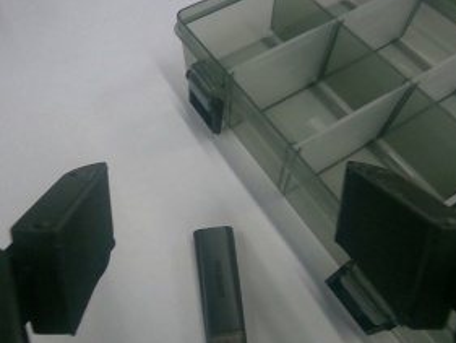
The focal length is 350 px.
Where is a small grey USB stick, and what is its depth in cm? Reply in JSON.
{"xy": [221, 298], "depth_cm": 14.7}
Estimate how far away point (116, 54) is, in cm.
22.6
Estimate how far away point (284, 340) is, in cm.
14.6
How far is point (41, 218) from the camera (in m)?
0.075
